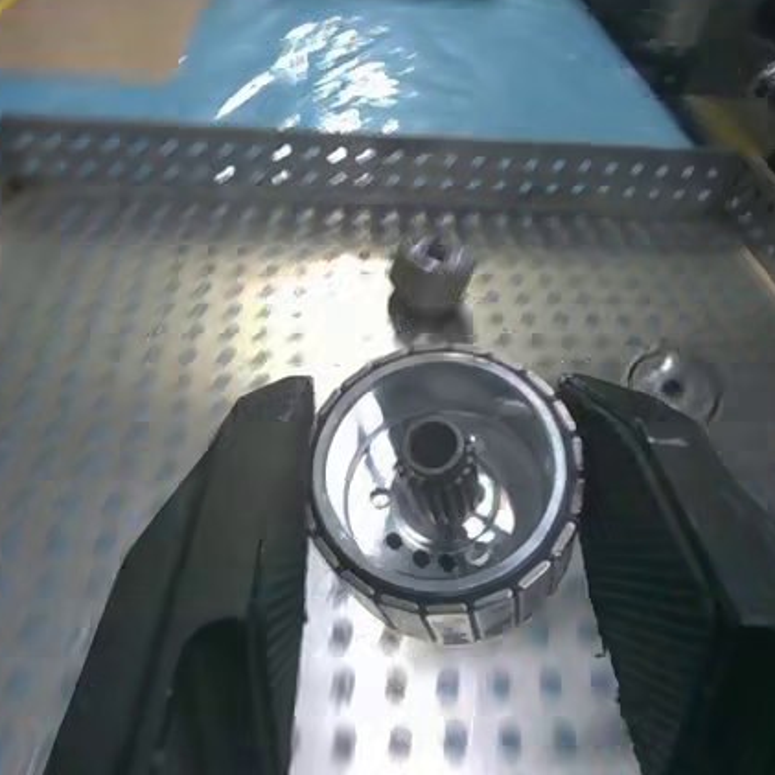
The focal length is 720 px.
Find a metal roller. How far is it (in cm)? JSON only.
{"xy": [442, 483], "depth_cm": 9.0}
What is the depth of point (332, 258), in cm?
33.4
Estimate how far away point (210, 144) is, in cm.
35.8
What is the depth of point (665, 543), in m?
0.069
